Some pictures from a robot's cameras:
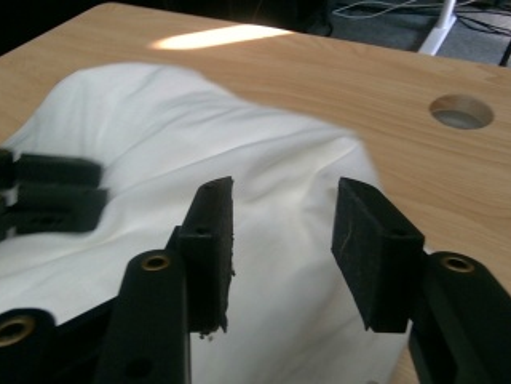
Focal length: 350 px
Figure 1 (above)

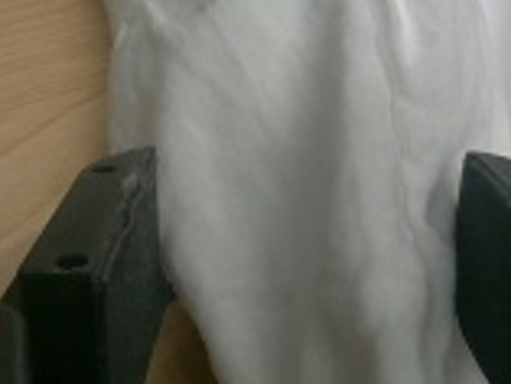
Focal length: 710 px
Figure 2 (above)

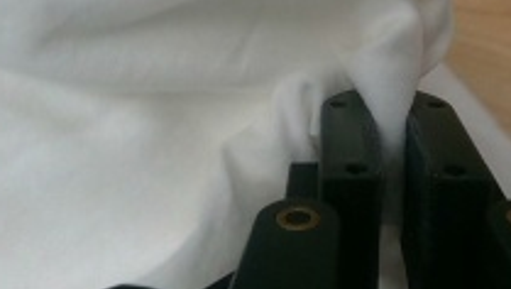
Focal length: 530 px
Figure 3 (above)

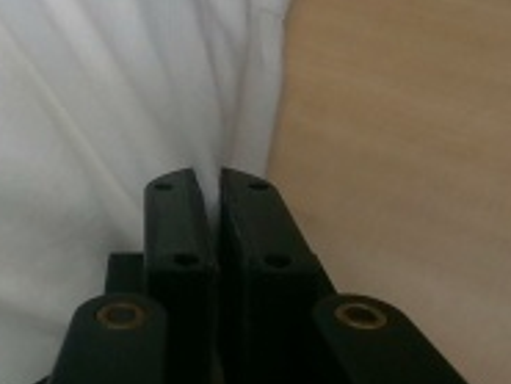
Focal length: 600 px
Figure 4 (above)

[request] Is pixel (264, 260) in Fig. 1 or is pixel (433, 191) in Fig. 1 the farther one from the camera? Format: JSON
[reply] {"result": "pixel (433, 191) in Fig. 1"}
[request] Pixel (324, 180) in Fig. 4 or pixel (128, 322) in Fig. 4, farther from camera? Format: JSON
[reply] {"result": "pixel (324, 180) in Fig. 4"}
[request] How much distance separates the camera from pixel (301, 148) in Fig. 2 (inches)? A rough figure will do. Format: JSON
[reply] {"result_in": 4}
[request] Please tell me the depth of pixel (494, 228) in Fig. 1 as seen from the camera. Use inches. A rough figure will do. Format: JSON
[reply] {"result_in": 9}
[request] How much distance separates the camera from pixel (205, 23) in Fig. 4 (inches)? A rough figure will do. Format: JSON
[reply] {"result_in": 5}
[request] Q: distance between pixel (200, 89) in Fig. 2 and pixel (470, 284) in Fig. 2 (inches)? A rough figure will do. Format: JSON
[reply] {"result_in": 2}
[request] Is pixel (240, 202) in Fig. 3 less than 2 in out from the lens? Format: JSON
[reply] {"result": false}
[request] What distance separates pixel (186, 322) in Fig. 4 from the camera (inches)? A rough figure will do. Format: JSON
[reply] {"result_in": 3}
